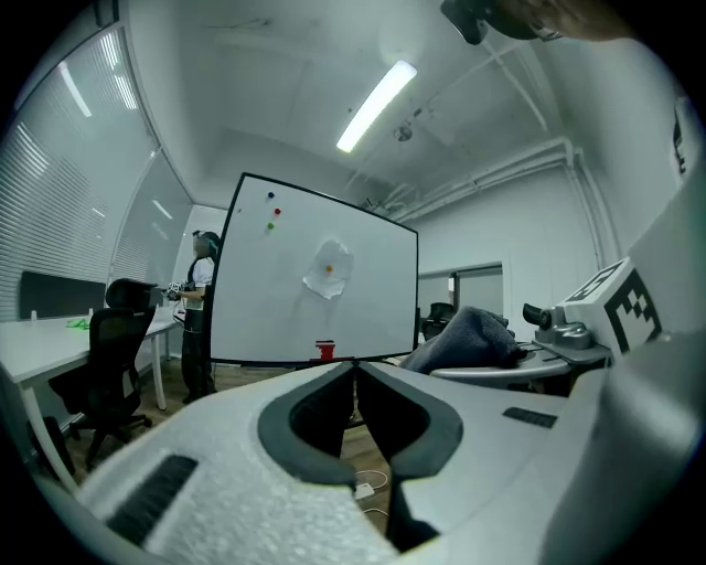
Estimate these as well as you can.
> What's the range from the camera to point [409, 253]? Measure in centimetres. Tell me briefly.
115.9 centimeters from the camera.
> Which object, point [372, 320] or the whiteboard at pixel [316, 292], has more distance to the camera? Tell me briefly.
Looks like point [372, 320].
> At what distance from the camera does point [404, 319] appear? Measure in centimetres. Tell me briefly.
Maybe 108.1 centimeters.
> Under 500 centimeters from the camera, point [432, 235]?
Yep.
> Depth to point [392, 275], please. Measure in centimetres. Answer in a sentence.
It's roughly 105.8 centimeters from the lens.
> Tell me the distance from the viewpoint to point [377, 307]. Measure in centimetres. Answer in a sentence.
It's roughly 98.3 centimeters from the lens.
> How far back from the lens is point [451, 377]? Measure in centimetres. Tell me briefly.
About 10.9 centimeters.
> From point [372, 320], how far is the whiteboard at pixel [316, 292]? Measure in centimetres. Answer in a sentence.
It comes to 37.2 centimeters.
